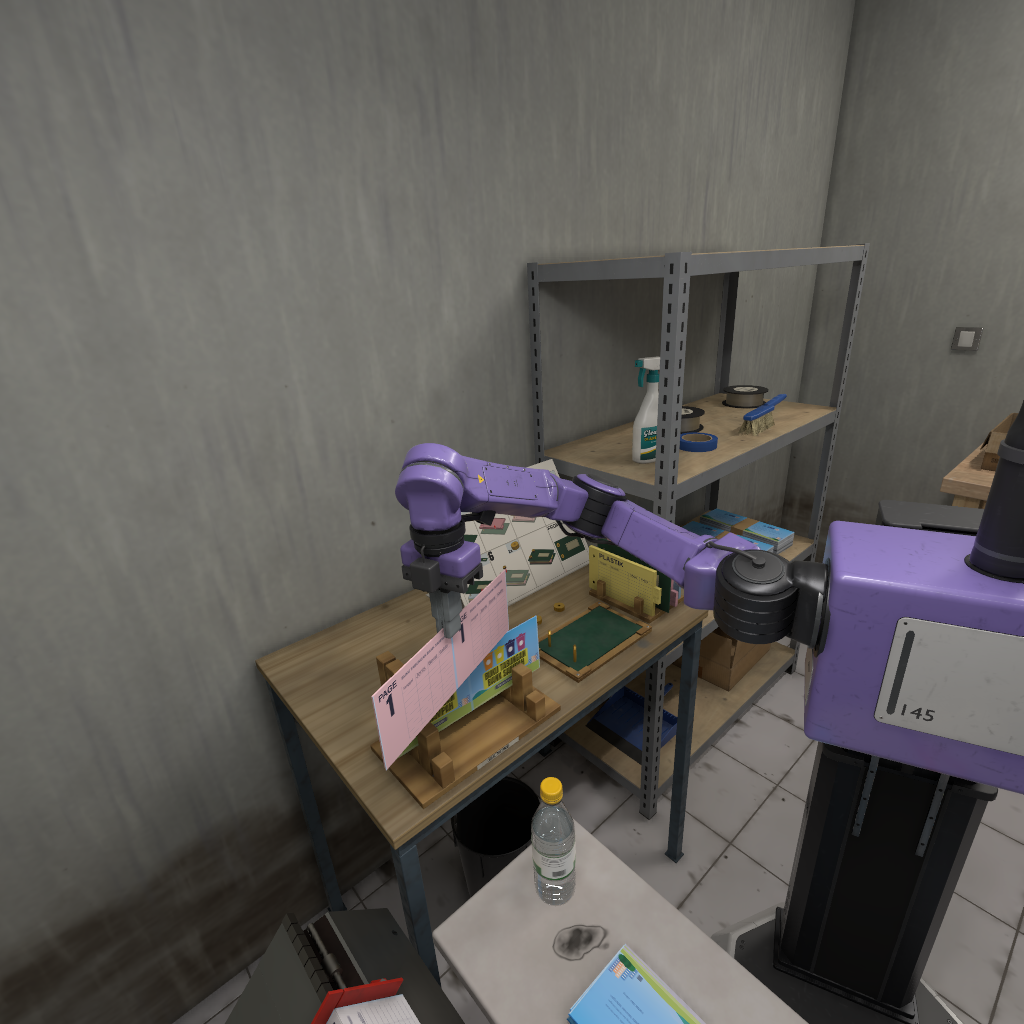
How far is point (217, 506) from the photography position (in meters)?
1.100

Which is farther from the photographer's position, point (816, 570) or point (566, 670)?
point (566, 670)

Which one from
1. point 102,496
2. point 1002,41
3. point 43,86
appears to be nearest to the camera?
point 43,86

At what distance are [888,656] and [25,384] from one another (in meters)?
1.247

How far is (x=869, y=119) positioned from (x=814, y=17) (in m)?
0.450

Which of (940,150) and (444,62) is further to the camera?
(940,150)

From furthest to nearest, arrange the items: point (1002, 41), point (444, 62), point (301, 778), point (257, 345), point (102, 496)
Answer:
1. point (1002, 41)
2. point (301, 778)
3. point (444, 62)
4. point (257, 345)
5. point (102, 496)

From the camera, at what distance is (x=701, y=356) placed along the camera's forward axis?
2083 mm

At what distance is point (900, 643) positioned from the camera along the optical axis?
2.066 feet

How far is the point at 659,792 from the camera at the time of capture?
175.1cm

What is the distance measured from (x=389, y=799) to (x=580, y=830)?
33.4 centimetres

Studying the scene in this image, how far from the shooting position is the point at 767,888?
60.76 inches

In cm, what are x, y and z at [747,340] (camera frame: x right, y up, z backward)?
(94.5, 68.8, -227.3)

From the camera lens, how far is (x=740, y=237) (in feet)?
6.722

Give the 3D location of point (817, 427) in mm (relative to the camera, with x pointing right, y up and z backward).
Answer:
(984, 272, -1825)

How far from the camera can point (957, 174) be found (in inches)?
81.72

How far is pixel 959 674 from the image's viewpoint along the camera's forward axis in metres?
0.615

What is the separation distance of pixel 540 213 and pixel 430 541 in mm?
1098

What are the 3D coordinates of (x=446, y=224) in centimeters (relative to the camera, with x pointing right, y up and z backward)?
(-14.6, 64.2, -126.6)

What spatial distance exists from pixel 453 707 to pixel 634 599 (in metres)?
0.523

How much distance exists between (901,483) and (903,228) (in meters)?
1.047

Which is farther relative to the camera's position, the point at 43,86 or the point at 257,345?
the point at 257,345

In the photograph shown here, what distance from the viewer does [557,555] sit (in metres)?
1.482
